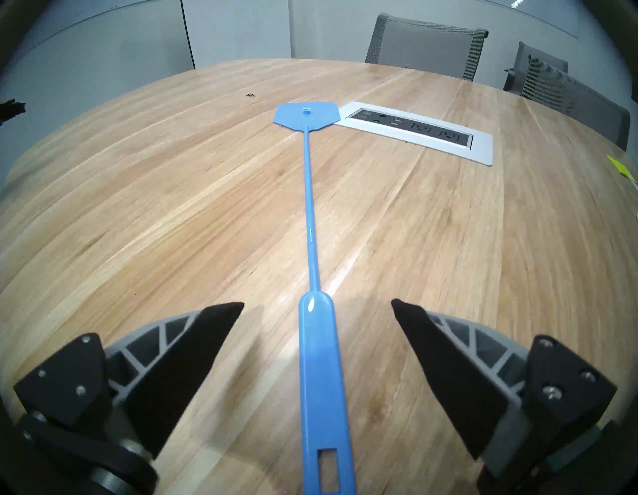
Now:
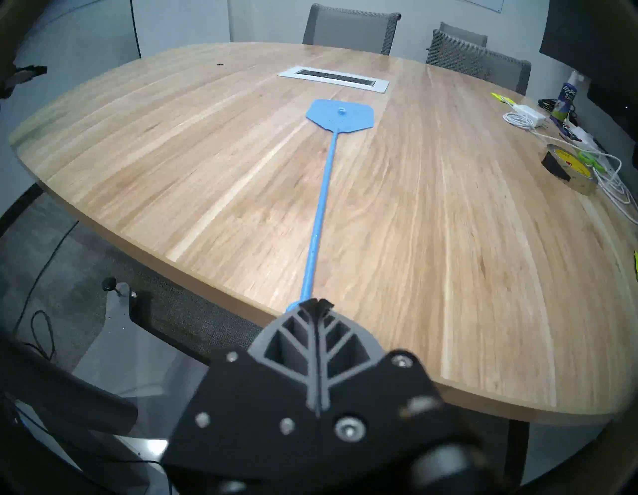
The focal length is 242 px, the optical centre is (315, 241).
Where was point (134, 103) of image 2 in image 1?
[109, 167]
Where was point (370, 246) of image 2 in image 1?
out of view
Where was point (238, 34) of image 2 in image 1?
[299, 42]
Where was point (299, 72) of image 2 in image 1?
[355, 115]
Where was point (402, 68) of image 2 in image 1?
[498, 106]
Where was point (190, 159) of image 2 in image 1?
hidden
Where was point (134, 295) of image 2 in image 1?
hidden
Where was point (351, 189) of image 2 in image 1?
out of view
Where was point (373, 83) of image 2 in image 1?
[470, 141]
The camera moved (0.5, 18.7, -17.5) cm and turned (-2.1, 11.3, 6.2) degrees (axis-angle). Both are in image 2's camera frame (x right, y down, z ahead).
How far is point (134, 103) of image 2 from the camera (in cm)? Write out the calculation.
Match in image 1: (109, 167)
Lens distortion: too large to triangulate
Depth by eye ≈ 40.0 cm
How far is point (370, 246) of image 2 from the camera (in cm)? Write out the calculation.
Match in image 1: out of view, so can't triangulate
Depth by eye ≈ 19.4 cm
